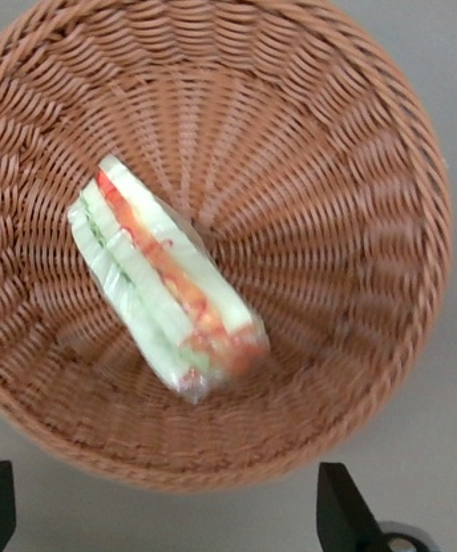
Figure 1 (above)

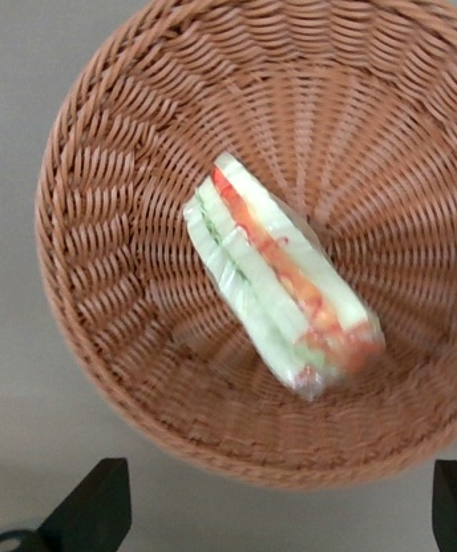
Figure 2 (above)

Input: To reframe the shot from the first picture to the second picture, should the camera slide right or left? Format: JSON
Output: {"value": "left"}
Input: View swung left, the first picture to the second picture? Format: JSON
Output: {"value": "yes"}
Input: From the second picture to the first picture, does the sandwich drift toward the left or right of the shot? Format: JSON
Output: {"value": "left"}
